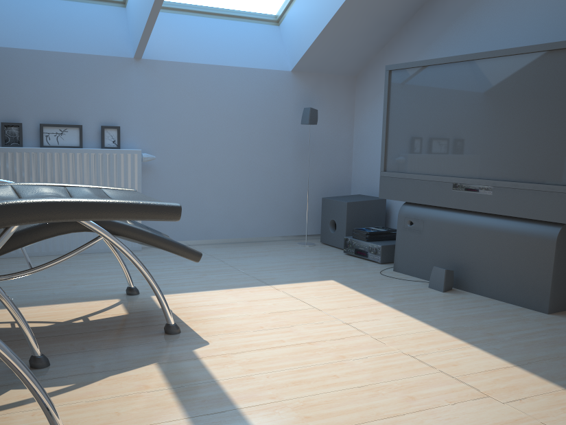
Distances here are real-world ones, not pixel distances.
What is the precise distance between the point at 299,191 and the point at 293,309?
7.93ft

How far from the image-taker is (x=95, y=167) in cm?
456

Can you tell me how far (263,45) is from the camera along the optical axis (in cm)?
536

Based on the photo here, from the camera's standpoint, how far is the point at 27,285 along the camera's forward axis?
3560 mm

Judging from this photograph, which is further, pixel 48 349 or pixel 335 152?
pixel 335 152

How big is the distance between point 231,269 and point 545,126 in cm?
215

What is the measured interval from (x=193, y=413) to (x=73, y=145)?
3.11 meters

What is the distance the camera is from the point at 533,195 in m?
3.41

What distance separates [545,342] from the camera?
283cm

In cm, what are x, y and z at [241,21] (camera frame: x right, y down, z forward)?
(-37, -167, 537)

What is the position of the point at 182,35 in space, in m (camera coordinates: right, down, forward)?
(-0.83, -1.46, 5.02)

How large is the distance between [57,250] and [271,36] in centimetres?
261

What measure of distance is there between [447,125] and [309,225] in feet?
6.56

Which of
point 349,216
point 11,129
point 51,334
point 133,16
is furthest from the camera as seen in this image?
point 349,216

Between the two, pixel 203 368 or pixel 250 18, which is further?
pixel 250 18

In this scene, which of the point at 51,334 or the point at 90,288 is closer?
the point at 51,334

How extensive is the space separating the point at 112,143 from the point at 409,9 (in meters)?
2.55

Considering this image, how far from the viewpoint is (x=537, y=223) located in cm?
341

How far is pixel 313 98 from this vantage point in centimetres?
550

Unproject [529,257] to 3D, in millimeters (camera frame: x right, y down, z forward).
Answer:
(1364, 251, 3408)

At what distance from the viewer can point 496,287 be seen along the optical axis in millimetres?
3590

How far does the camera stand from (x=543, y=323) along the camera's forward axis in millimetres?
3145

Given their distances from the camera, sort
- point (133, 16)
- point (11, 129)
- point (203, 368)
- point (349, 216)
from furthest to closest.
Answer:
point (349, 216) > point (133, 16) > point (11, 129) > point (203, 368)
